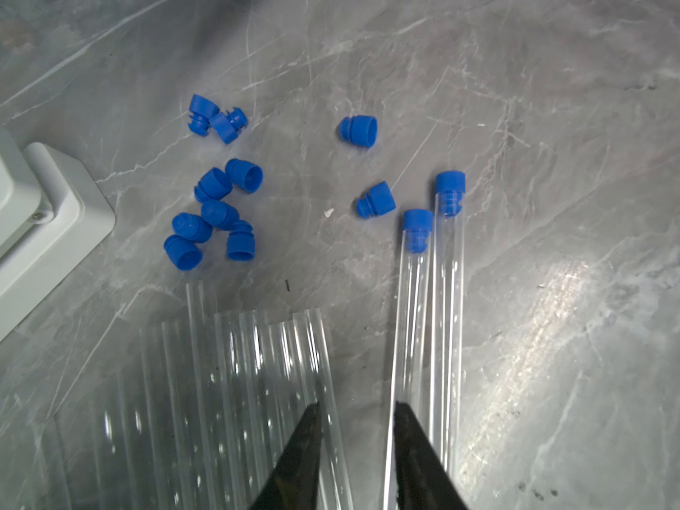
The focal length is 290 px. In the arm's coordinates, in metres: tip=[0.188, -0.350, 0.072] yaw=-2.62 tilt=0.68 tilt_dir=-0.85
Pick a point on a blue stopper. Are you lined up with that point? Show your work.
Blue stopper: at (450, 182)
Going straight down, the gripper lands at: (381, 379)
Error right in the image ≈ 0.040 m
Error up in the image ≈ 0.096 m
Image right, in the arm's axes = (cos(yaw), sin(yaw)) = (cos(-2.62), sin(-2.62)) = (-0.867, -0.498)
Image up, in the arm's axes = (-sin(yaw), cos(yaw)) = (0.498, -0.867)
Move = error right × image right + error up × image up = 0.040 × (-0.867, -0.498) + 0.096 × (0.498, -0.867) = (0.013, -0.103) m
New position = tip + move = (0.188, -0.350) + (0.013, -0.103) = (0.201, -0.453) m
Length of the move = √(0.013² + (-0.103)²) = 0.104 m
Lined up (within 0.02 m)? 0.104 ≥ 0.02, so no
